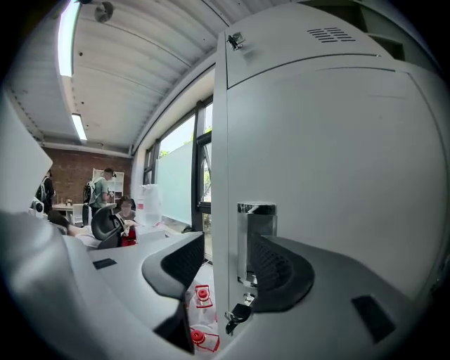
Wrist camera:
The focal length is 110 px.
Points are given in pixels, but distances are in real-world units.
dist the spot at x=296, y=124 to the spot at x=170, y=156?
2.18 m

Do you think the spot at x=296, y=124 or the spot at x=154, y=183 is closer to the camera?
the spot at x=296, y=124

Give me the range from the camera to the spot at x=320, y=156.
0.07 m

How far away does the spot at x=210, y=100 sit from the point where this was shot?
1.33 m

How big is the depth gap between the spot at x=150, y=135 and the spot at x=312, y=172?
2.05 m

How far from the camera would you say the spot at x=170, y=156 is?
1.90 m

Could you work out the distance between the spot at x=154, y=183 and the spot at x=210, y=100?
2.11 m

